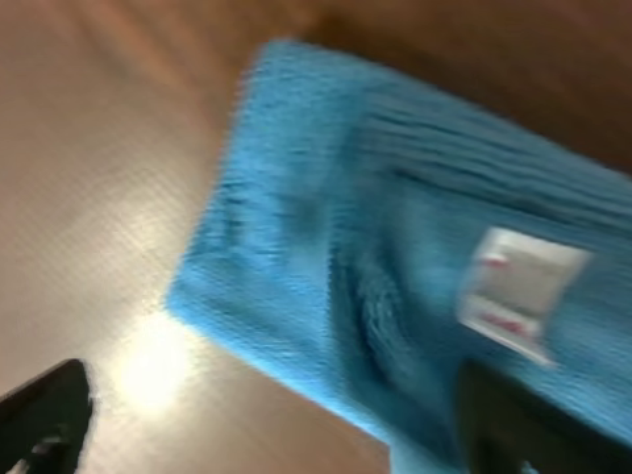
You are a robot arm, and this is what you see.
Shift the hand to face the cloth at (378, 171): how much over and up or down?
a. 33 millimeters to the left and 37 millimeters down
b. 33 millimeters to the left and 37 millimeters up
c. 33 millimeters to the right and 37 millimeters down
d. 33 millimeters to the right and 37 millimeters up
d

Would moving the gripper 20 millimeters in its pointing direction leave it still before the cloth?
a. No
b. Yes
b

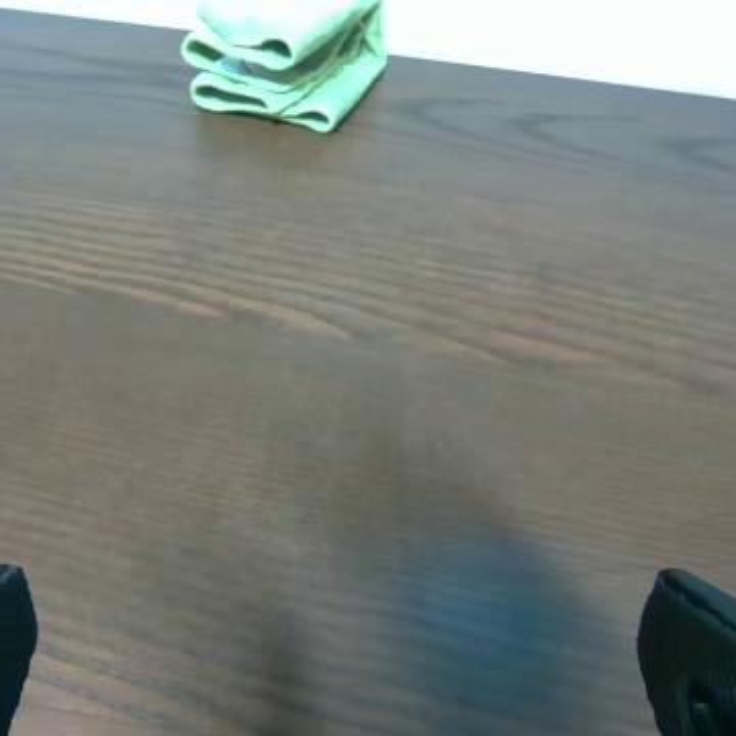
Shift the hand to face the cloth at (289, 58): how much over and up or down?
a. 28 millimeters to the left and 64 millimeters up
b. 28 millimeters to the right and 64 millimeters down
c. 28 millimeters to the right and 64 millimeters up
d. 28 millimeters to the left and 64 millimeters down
a

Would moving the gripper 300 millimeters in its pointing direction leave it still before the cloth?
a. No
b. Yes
b

